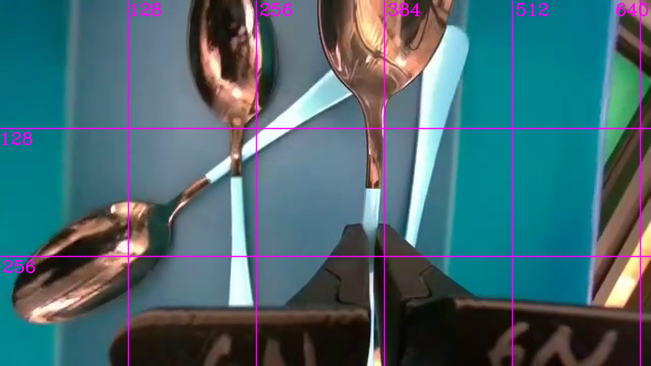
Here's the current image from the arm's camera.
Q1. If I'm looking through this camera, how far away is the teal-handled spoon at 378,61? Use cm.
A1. 9.8

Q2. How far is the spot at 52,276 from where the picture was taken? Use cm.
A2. 11.7

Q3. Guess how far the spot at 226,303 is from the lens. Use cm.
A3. 14.3

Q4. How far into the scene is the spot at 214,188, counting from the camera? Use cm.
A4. 14.2

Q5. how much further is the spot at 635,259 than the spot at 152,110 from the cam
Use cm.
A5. 3.1

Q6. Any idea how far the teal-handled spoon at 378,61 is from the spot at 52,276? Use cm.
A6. 13.4

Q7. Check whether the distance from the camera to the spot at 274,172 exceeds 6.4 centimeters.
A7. yes

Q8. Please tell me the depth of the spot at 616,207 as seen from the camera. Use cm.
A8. 16.7

